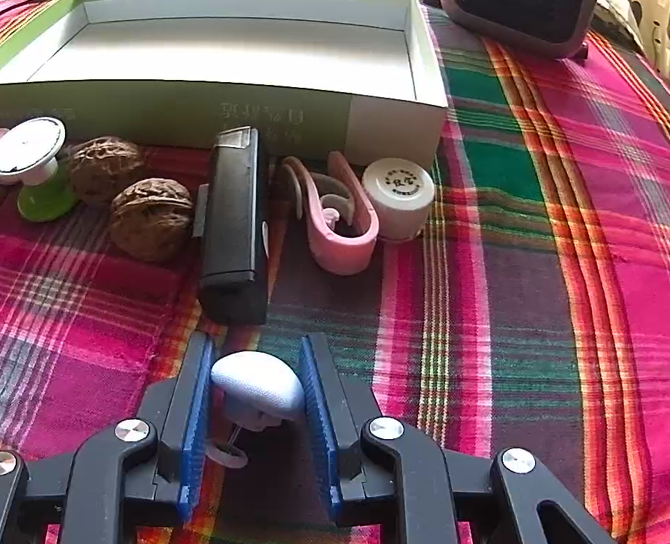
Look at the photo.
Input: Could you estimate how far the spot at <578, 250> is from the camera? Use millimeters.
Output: 169 mm
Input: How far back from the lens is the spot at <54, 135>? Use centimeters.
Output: 13.5 cm
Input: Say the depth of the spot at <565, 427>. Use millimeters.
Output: 126 mm
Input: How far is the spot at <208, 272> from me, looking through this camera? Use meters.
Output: 0.118 m
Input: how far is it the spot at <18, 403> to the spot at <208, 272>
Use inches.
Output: 3.0 in
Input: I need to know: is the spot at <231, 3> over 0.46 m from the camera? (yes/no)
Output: no
